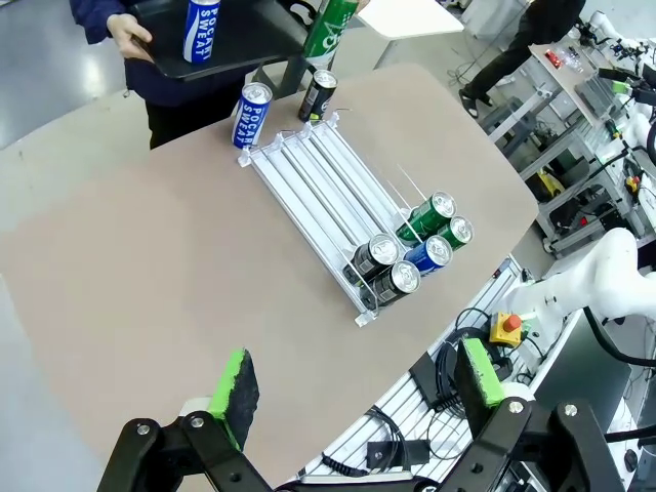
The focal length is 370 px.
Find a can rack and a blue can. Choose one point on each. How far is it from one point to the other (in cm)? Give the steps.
Can rack: at (324, 187), depth ~ 70.8 cm
Blue can: at (434, 253), depth ~ 56.9 cm
Offset across the image ~ 21.6 cm
Depth offset = 70.8 - 56.9 = 13.9 cm
Straight-line distance = sqrt(offset across the image**2 + depth offset**2) = sqrt(21.6**2 + 13.9**2) = 25.7 cm
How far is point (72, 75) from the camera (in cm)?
154.1
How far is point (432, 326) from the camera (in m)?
0.685
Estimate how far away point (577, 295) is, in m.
0.760
